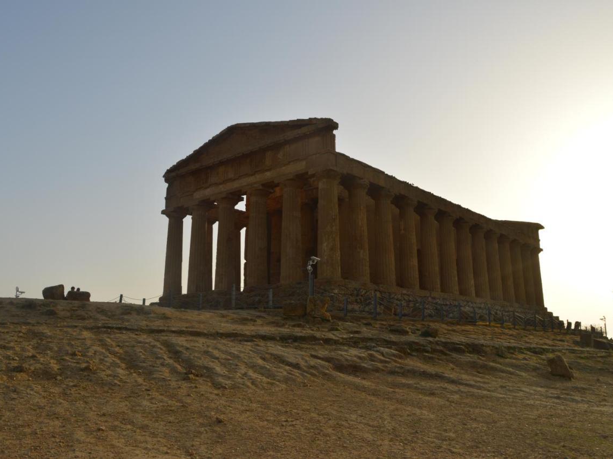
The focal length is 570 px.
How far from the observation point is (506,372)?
1571 centimetres

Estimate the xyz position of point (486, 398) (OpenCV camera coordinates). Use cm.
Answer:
(381, 358, 1203)

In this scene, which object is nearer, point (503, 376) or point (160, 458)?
point (160, 458)

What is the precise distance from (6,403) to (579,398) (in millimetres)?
11668

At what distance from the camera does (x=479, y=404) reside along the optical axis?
37.4ft

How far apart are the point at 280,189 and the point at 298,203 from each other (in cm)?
535

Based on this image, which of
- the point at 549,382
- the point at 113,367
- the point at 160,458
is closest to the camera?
the point at 160,458

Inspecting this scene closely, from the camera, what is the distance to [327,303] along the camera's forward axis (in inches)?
783

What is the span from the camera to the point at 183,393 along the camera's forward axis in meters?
10.4

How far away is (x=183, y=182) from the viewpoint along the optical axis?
36.9m

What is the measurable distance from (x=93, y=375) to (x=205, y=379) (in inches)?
82.7

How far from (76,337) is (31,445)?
6.45m

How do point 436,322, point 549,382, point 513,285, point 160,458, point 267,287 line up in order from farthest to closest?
point 513,285 → point 267,287 → point 436,322 → point 549,382 → point 160,458

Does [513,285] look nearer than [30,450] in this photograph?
No

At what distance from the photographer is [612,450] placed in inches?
324

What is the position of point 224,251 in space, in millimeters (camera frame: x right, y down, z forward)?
(-4658, 1226, 32633)

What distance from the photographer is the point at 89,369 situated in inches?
436

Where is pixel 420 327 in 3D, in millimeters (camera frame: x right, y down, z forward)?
(4252, 3667, 21293)

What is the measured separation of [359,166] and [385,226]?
12.7ft

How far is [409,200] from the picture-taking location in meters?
35.1

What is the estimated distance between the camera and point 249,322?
63.7 feet

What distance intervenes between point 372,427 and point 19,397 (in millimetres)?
5724

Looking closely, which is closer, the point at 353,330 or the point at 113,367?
the point at 113,367
